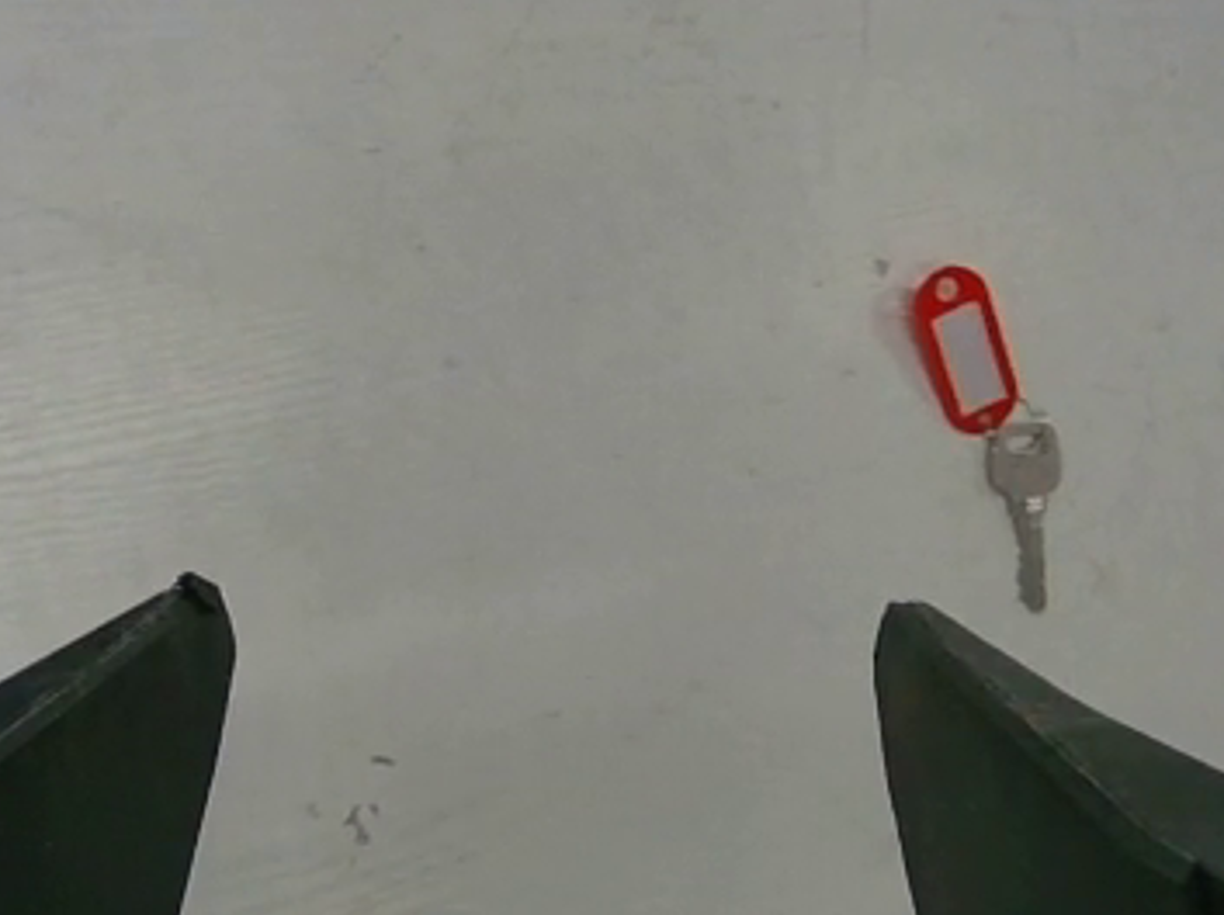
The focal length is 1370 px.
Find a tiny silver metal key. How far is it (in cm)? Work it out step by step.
Pixel: (1024, 452)
Opposite edges: (1024, 421), (1024, 604)
Size in the image = 604 - 421 = 183 px
Actual size: about 5.1 cm
Depth = focal length * actual size / size in the image = 1370 * 5.1 / 183 = 38.2 cm
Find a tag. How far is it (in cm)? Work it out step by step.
Pixel: (955, 313)
Opposite edges: (939, 270), (989, 432)
Size in the image = sqrt((989 - 939)^2 + (432 - 270)^2) = 170 px
Actual size: about 4.7 cm
Depth = focal length * actual size / size in the image = 1370 * 4.7 / 170 = 37.9 cm
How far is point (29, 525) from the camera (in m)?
0.30
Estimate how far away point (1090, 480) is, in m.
0.39
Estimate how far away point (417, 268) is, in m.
0.34
